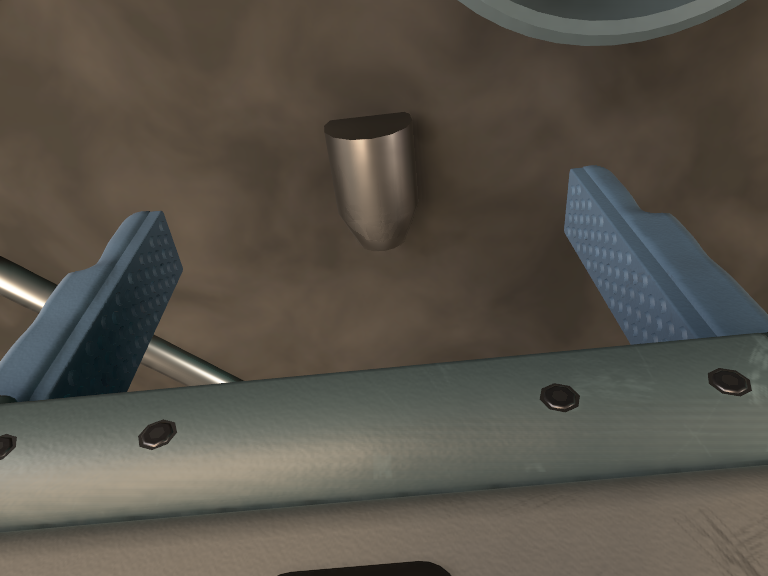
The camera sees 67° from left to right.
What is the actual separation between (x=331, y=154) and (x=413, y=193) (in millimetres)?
31

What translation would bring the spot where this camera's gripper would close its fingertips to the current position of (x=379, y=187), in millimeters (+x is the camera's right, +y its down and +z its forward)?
(3, -14, 28)

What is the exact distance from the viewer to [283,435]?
71mm

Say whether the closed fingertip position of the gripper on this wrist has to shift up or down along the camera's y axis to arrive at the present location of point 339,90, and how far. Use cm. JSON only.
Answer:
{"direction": "up", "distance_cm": 4.7}

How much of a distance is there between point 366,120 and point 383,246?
44 millimetres

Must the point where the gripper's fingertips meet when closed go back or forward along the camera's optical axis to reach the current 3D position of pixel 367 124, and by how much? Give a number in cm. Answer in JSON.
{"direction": "forward", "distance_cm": 2.9}

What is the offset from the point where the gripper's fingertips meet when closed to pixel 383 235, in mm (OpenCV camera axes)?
(4, 0, 41)

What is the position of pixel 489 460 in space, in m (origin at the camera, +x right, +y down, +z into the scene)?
(0.012, 0.019, 0.065)

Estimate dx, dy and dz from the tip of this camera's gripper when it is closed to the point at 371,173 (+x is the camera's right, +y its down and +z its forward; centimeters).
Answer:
(0.0, -1.8, 2.5)

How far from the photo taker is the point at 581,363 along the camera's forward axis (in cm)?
7.6

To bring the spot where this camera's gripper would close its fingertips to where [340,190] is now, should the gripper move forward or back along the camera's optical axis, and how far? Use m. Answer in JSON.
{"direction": "forward", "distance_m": 0.035}

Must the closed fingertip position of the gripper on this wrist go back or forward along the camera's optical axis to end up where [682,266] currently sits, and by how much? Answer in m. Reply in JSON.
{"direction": "back", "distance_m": 0.050}

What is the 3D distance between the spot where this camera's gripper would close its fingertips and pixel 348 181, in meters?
0.03

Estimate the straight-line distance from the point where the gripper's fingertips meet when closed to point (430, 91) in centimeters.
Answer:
6.1

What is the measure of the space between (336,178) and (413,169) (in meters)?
0.03

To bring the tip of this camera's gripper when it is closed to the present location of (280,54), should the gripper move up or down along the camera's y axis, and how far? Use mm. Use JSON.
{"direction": "up", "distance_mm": 56}

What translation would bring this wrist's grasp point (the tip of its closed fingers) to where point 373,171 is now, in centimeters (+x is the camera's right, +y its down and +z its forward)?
(0.1, -1.9, 2.5)

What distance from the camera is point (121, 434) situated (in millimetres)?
73

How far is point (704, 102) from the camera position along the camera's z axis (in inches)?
7.87

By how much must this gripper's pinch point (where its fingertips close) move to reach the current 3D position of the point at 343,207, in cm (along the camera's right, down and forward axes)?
(-1.0, -0.9, 3.8)
